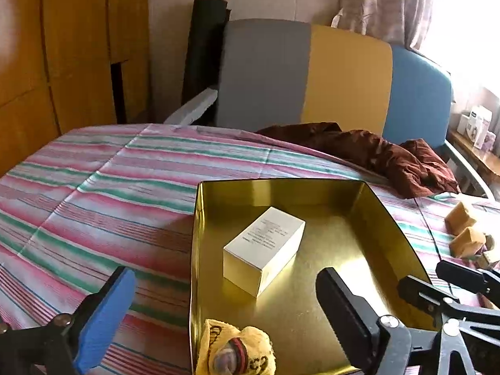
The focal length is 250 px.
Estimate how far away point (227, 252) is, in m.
0.254
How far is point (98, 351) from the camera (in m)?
0.070
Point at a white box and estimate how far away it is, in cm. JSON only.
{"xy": [262, 249], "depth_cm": 25.6}
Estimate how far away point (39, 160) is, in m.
0.517
